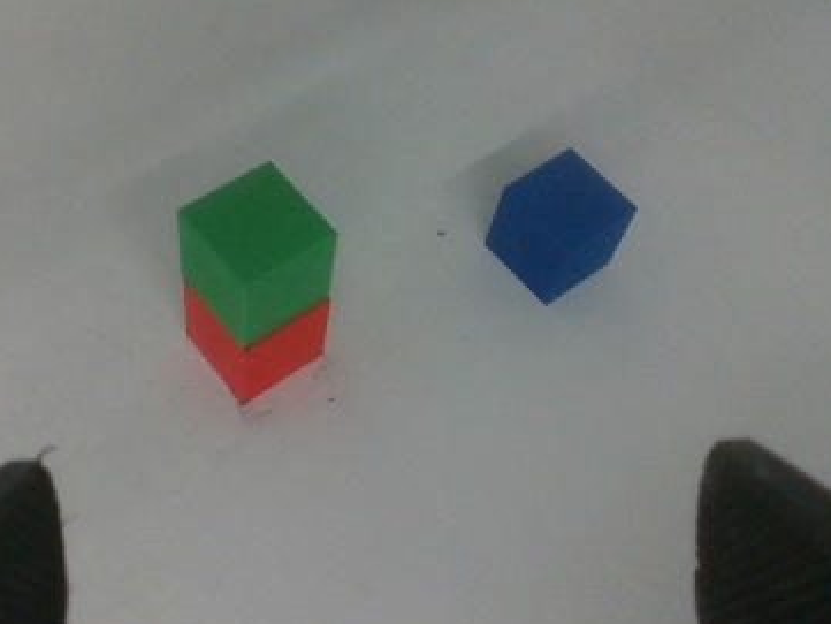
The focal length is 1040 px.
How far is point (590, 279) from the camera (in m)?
0.578
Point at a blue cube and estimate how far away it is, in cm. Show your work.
Position in the image: (562, 215)
Edge pixels: (511, 269), (602, 178)
Apparent span = √((602 - 511)² + (269 - 178)²) = 129 px
Physical span ≈ 6.8 cm
Depth = focal length × physical span / apparent span = 1040 × 6.8 / 129 = 54.8 cm
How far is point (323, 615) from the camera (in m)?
0.455
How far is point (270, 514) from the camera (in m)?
0.480
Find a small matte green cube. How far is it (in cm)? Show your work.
Position in the image: (256, 233)
Edge pixels: (219, 190), (297, 315)
Apparent span = √((297 - 219)² + (315 - 190)²) = 147 px
Physical span ≈ 6.7 cm
Depth = focal length × physical span / apparent span = 1040 × 6.7 / 147 = 47.4 cm
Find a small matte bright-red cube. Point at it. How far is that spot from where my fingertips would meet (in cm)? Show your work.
Where the fingertips would meet: at (379, 532), depth ≈ 11.9 cm
Small matte bright-red cube: at (249, 367), depth ≈ 48.6 cm
Ahead = object depth - fingertip depth = 48.6 - 11.9 = 36.7 cm
Right of the fingertips ≈ -4.8 cm
Down from the fingertips ≈ 1.9 cm
Straight-line distance = √(ahead² + right² + down²) = √(36.7² + (-4.8)² + 1.9²) = 37.1 cm
